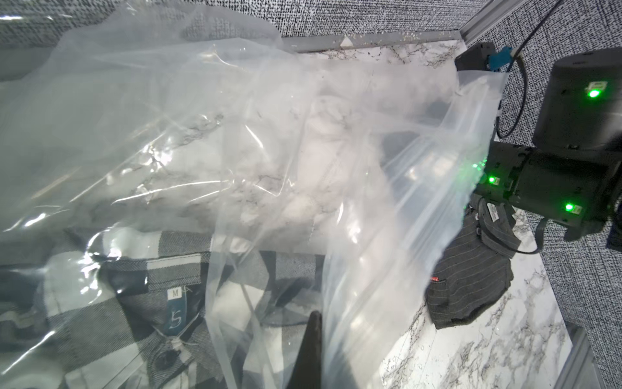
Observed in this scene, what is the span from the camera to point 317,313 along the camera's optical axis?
9.2 cm

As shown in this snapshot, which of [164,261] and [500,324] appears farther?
[500,324]

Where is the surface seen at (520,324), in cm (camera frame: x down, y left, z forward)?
(23.3, -40.1, 42.9)

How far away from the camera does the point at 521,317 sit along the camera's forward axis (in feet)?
1.42

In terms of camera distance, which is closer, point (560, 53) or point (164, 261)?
point (164, 261)

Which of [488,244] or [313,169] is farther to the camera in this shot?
[488,244]

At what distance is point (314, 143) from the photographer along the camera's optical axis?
298 millimetres

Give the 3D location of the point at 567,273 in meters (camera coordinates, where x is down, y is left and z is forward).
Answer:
(0.172, -0.605, 0.526)

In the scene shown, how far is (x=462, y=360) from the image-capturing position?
0.35 meters

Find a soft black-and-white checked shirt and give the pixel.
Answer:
(101, 323)

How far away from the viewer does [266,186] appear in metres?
0.26

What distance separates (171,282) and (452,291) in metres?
0.38

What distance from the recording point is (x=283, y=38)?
0.31 m

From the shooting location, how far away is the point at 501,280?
409 millimetres

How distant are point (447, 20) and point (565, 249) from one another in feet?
1.84

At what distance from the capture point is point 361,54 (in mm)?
350

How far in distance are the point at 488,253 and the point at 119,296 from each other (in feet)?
1.71

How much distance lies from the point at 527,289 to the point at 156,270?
0.65 metres
